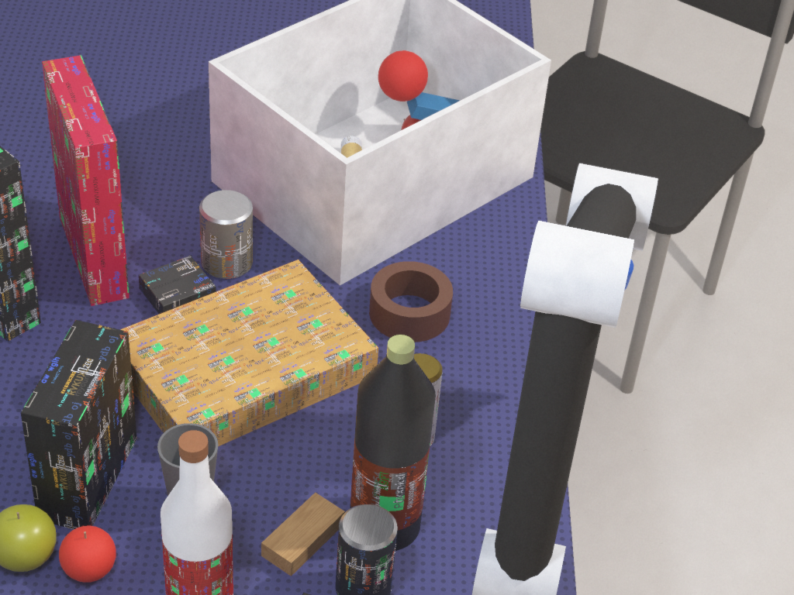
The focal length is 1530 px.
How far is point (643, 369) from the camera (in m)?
3.200
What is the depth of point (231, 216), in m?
2.118
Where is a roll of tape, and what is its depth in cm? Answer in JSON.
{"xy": [414, 285], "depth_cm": 217.2}
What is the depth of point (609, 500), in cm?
293.6
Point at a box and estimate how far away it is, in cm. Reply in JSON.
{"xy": [247, 354], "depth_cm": 200.2}
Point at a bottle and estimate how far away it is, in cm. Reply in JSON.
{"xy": [197, 527], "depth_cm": 161.0}
